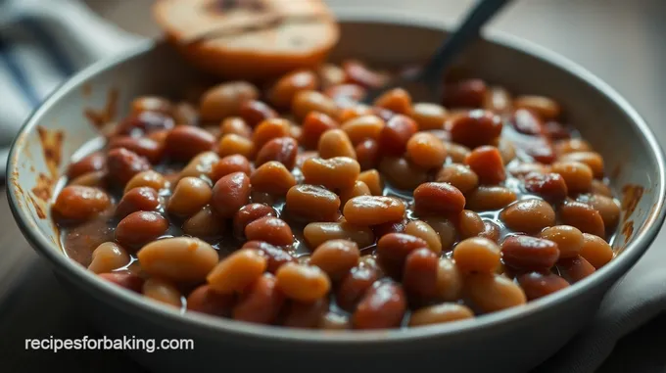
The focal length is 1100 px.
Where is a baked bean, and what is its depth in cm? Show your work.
Pixel: (177, 258)
Edges: (136, 256), (216, 259)
Apparent span = √((216 - 136)² + (259 - 256)²) = 80 px
Actual span ≈ 1.8 cm
Distance from the camera = focal length · actual span / apparent span = 1100 · 1.8 / 80 = 24.8 cm
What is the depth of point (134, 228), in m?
0.26
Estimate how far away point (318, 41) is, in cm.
33.7
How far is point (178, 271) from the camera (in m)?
0.25
